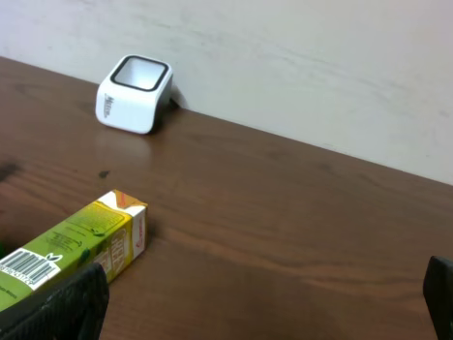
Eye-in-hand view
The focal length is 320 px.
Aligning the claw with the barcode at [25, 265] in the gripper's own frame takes 5.8 inches to the left and 2.5 inches down.
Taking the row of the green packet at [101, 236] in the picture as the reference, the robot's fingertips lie below it.
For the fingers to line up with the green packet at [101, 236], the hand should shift 4.7 inches to the left.
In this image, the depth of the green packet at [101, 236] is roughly 9.1 inches.
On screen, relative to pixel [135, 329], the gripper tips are higher.
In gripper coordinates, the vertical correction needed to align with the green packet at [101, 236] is 2.7 inches down.
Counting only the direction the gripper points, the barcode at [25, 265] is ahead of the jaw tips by 3.2 inches.
